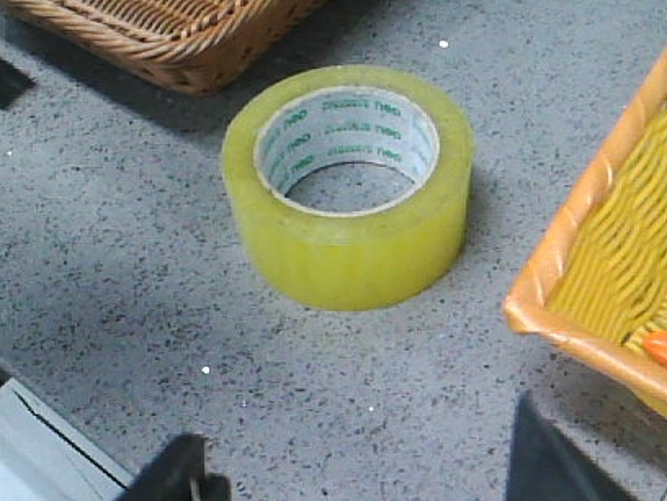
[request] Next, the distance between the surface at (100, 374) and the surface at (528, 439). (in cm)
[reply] 27.2 cm
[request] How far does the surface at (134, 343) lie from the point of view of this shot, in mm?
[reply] 357 mm
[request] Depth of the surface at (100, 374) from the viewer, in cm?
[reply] 34.9 cm
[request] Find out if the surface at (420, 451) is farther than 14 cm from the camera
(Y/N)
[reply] Y
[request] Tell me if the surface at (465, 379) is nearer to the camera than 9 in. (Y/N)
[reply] N
